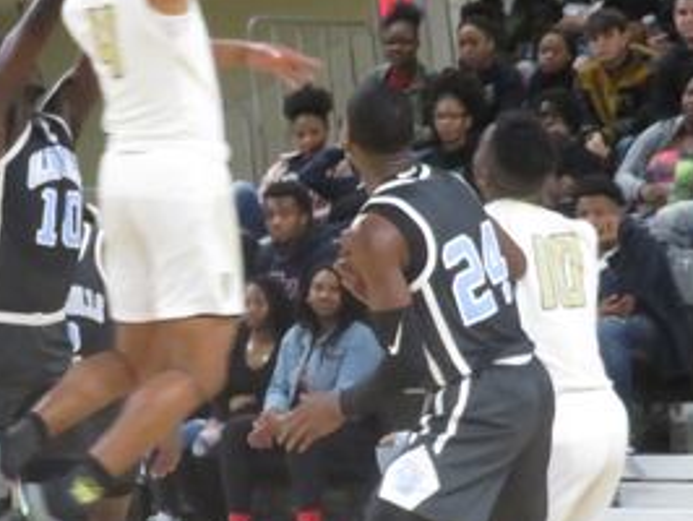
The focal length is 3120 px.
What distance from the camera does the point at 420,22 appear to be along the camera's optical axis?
729 inches

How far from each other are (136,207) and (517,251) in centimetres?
102

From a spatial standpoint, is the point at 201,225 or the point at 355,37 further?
the point at 355,37

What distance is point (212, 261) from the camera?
8173 mm

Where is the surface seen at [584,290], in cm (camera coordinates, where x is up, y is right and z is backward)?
(-8, 65, -857)

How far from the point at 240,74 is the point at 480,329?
42.5 ft

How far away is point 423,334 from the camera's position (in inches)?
314

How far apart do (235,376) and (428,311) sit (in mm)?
7961

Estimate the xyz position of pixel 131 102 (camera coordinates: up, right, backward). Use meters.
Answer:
(0.42, -0.57, -8.23)

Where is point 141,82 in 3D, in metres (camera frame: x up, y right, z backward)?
(0.47, -0.54, -8.21)

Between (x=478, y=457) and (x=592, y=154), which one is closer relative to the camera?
(x=478, y=457)

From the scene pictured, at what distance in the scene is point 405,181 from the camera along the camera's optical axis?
7.97 metres

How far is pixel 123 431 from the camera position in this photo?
7.96 meters

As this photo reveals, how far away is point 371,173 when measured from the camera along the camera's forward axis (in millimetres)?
8108

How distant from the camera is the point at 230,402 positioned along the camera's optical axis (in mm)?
15800

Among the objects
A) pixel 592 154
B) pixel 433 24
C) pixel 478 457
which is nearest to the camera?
pixel 478 457

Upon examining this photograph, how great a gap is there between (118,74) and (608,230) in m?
7.01

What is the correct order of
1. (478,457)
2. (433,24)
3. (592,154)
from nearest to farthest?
(478,457) < (592,154) < (433,24)

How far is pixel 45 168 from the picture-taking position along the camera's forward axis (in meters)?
8.94

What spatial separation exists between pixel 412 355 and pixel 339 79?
12.6 meters

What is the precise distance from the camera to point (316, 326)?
15472 millimetres

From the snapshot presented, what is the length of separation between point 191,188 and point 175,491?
26.5 feet

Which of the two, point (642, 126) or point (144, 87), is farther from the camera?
point (642, 126)
